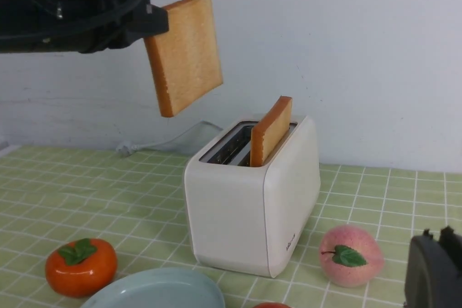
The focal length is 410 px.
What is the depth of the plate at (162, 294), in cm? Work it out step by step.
Real span ≈ 17.0 cm
Edge pixels: (93, 295), (222, 295)
Apparent span = 222 - 93 = 129 px
Depth = focal length × real span / apparent span = 410 × 17.0 / 129 = 54.0 cm
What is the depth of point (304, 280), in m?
0.545
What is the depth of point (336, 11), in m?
0.717
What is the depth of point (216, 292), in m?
0.521
